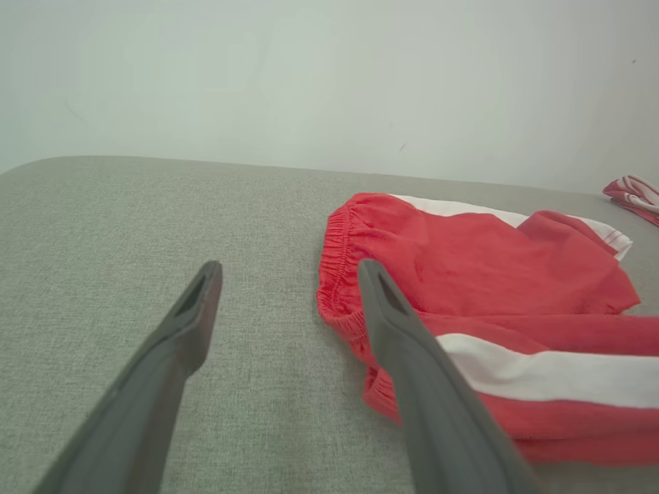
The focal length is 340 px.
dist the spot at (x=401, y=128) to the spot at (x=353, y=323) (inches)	20.6
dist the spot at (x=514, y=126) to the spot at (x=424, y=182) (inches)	12.2
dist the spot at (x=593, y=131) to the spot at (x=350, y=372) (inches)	30.0
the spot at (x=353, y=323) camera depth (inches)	7.5
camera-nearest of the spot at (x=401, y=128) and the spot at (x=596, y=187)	spot at (x=401, y=128)
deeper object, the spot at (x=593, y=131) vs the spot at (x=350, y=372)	spot at (x=593, y=131)
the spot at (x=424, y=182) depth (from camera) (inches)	19.0
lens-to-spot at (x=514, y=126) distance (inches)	26.2
